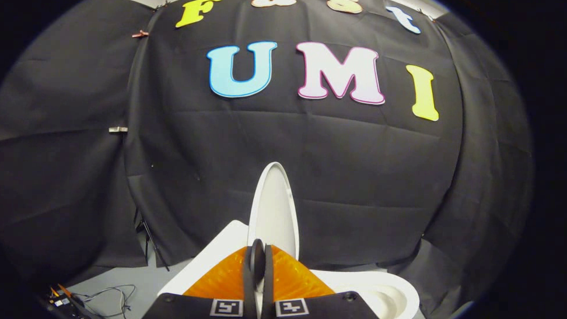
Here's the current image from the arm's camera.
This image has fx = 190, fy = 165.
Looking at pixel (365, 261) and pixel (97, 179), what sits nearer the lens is pixel (97, 179).
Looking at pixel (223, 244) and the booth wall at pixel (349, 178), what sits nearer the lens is pixel (223, 244).
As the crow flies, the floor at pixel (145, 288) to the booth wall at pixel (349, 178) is 53.8 in.
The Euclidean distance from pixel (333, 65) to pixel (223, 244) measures 31.9 in.
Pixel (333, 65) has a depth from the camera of 26.8 in.
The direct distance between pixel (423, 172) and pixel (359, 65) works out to 23.7 in.
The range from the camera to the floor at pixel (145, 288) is 26.3 in.
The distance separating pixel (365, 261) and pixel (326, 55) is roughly 45.5 in.
